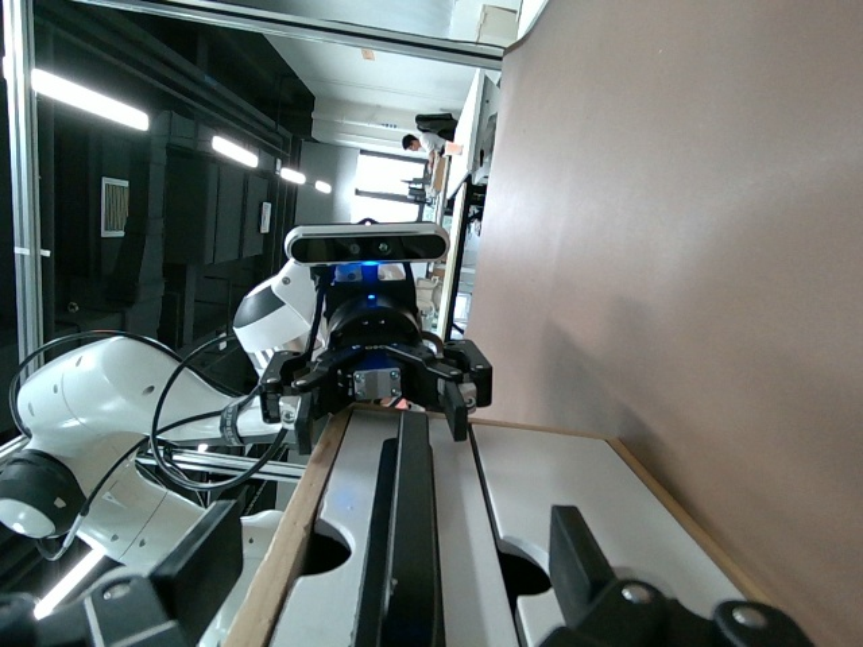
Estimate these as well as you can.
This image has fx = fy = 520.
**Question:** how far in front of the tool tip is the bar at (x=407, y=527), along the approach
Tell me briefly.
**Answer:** About 0.8 centimeters along the axis.

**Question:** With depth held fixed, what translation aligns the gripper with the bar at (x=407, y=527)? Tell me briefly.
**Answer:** Needs 0.2 centimeters to the right and 0.8 centimeters down to point at the bar at (x=407, y=527).

